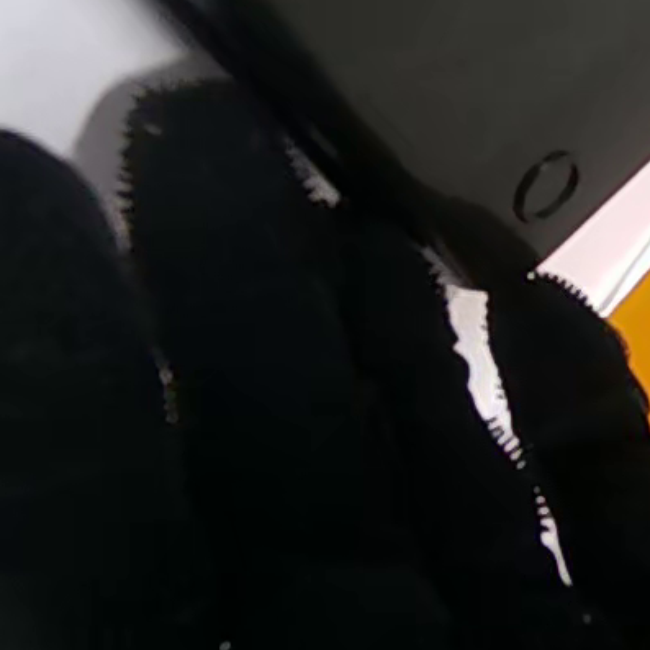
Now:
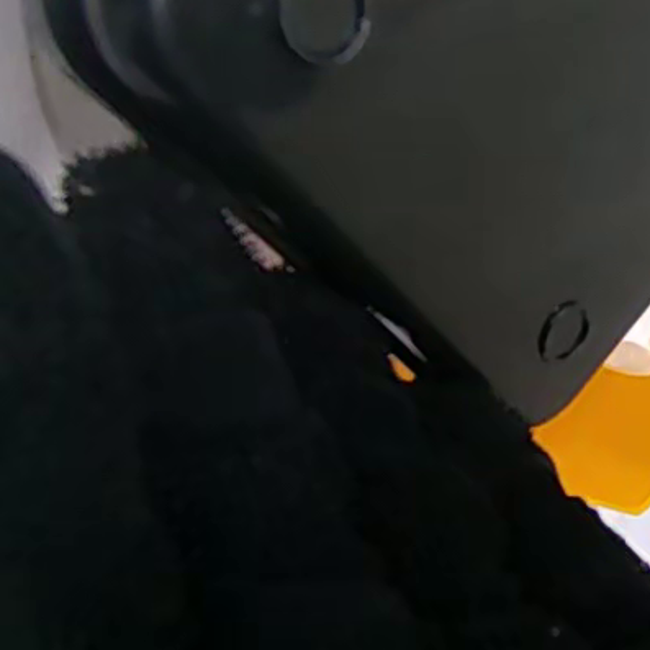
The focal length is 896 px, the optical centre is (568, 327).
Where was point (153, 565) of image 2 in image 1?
on the gripper
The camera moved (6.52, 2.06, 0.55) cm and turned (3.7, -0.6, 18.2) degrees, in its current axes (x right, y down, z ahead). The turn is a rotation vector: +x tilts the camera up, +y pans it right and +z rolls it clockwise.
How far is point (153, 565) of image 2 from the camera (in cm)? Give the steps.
Match in image 1: it moves with the camera, so can't triangulate
Depth by eye ≈ 7.8 cm
